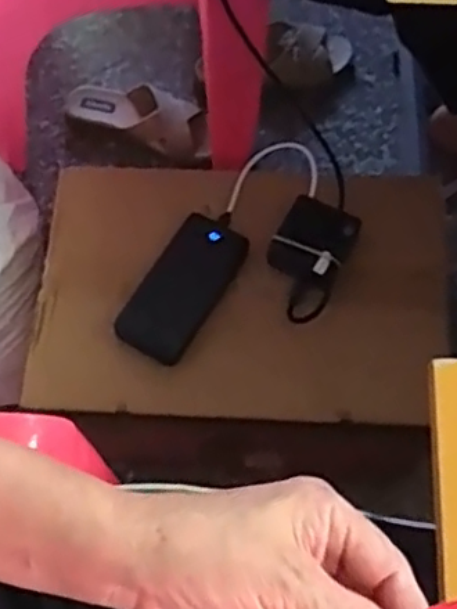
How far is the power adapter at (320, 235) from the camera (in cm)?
81.4
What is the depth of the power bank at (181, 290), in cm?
81.7
